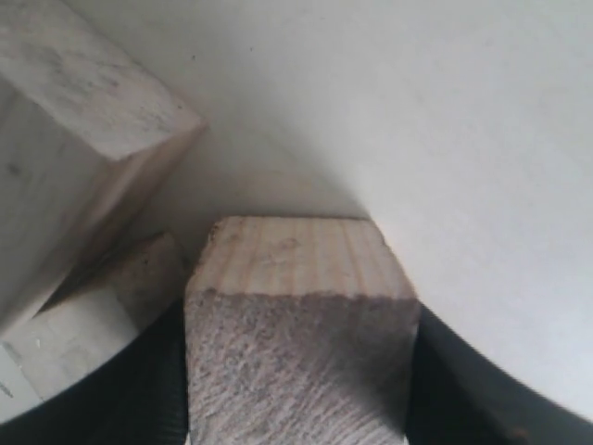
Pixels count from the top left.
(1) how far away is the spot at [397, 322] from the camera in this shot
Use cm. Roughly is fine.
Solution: 9 centimeters
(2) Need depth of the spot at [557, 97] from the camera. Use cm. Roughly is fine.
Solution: 12 centimeters
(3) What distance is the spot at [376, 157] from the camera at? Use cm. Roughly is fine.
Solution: 13 centimeters
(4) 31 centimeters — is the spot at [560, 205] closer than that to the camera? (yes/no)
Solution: yes
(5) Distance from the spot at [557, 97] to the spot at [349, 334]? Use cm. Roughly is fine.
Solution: 9 centimeters
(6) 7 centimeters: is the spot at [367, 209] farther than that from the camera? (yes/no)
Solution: yes
